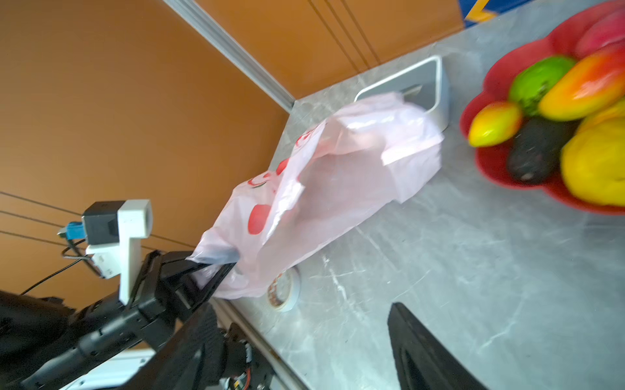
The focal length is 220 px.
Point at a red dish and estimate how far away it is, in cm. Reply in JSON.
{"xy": [558, 42], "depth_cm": 28.8}
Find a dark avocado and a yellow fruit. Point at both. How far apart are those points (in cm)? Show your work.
Dark avocado: pixel (543, 136), depth ~ 24.8 cm
Yellow fruit: pixel (495, 123), depth ~ 26.9 cm
Difference across the image ~ 4.1 cm
Depth difference = 26.9 - 24.8 = 2.1 cm
Total distance = sqrt(difference across the image**2 + depth difference**2) = sqrt(4.1**2 + 2.1**2) = 4.6 cm
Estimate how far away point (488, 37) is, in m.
0.405
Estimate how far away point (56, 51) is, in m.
0.510
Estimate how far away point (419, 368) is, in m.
0.074
